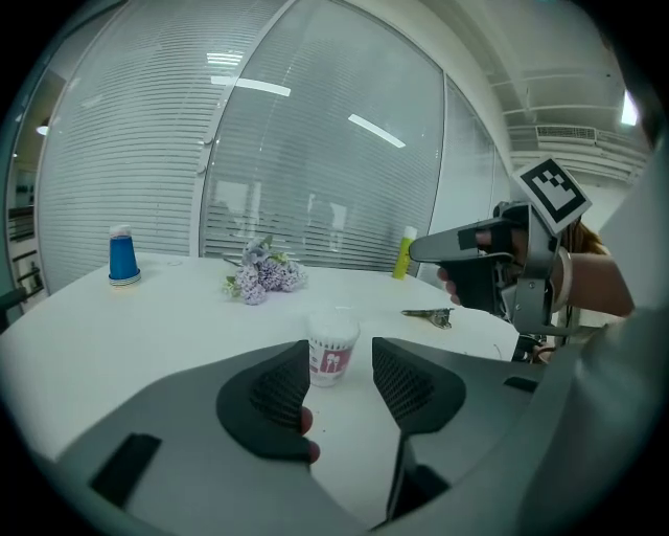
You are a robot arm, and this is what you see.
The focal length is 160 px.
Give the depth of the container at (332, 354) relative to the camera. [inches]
5.3

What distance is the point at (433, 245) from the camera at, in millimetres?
148

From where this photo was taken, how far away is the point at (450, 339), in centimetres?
26.2

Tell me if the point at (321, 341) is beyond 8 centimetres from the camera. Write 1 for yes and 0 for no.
1

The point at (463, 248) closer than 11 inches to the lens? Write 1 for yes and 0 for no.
1

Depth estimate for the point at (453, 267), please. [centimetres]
15.2

